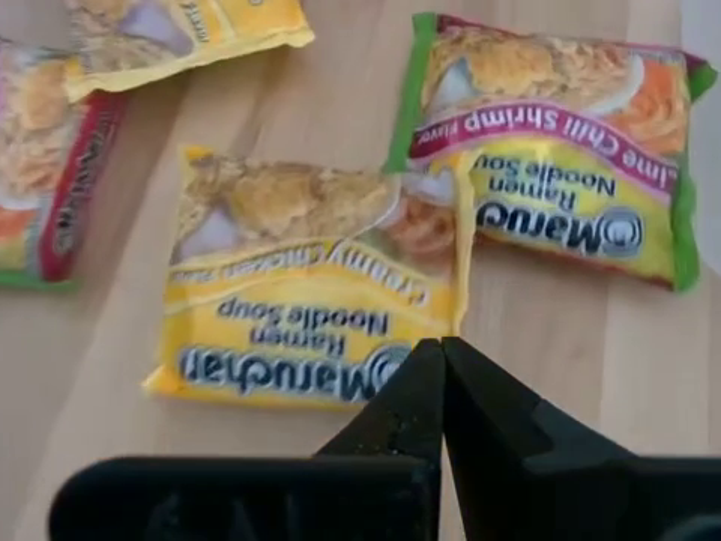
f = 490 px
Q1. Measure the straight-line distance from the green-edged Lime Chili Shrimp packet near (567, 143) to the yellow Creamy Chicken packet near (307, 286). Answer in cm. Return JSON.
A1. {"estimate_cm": 12.6}

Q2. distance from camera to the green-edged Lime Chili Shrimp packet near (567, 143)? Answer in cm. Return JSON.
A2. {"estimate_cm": 20.5}

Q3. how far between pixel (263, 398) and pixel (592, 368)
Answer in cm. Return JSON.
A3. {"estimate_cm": 14.0}

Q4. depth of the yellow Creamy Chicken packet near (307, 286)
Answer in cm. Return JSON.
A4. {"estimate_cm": 19.2}

